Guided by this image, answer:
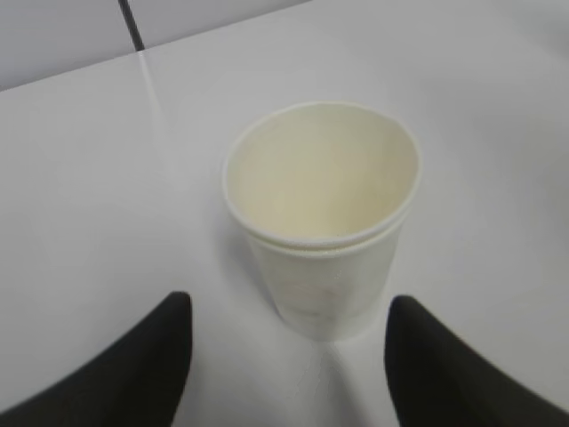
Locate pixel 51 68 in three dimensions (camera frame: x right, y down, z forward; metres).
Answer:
(-0.225, -0.126, 0.425)

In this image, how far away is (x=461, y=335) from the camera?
8.26 inches

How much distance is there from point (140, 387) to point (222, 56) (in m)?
0.37

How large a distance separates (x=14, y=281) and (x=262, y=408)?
158 millimetres

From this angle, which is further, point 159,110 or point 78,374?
point 159,110

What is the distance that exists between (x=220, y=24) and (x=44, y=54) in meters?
0.17

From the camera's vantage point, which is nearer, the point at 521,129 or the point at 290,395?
the point at 290,395

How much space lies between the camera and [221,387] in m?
0.20

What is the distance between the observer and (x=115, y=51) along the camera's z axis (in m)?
0.44

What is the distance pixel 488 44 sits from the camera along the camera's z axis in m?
0.38

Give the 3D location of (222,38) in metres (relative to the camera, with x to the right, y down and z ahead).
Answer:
(-0.062, -0.160, 0.439)

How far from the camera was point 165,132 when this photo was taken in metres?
0.34

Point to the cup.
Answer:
[322,218]

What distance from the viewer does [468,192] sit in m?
0.27

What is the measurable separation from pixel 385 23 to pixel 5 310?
1.275 ft

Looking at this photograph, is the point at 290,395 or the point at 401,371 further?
the point at 290,395

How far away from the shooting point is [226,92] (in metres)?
0.37

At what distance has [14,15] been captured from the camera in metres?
0.38
